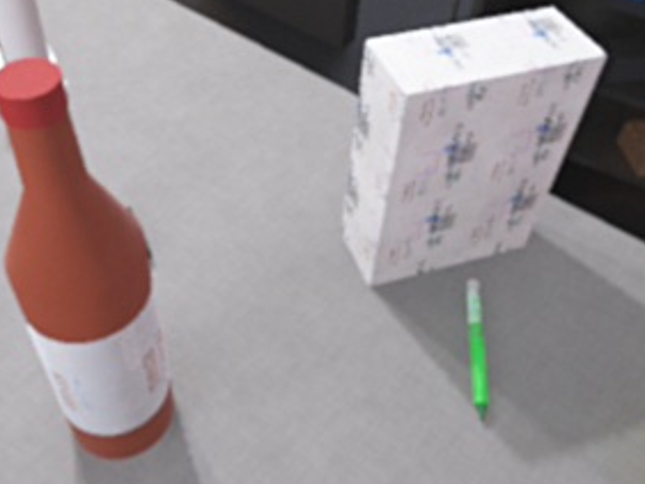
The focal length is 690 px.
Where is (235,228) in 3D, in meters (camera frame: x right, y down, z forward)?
(-0.083, -0.014, 0.632)

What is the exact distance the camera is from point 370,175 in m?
0.54

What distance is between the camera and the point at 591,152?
5.756 feet

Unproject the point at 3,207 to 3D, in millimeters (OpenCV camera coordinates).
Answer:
(-303, -33, 627)

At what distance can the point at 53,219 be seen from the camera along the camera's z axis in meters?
0.32

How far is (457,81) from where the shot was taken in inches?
17.88

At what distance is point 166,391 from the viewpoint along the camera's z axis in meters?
0.48

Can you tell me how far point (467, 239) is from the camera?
23.62 inches

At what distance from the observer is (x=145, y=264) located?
1.237ft

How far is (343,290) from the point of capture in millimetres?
597

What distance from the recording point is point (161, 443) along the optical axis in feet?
1.63

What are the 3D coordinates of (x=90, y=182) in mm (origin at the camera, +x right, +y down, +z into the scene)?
(-116, -30, 333)
